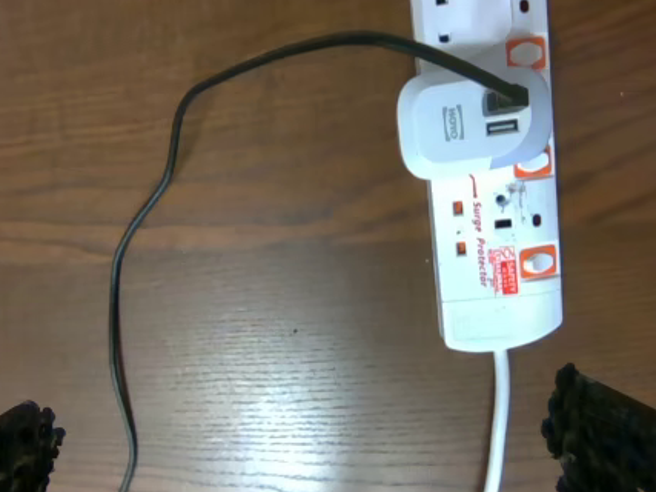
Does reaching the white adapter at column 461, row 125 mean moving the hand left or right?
right

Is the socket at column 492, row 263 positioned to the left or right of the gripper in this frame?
right

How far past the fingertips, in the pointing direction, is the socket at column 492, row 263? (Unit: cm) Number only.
16.8

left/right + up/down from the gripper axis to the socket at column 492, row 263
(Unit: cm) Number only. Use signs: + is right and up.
(11.3, -4.9)

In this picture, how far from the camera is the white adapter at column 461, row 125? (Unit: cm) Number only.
22.7

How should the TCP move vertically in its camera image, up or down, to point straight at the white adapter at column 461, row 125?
up

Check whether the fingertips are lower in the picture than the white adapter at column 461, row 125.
yes

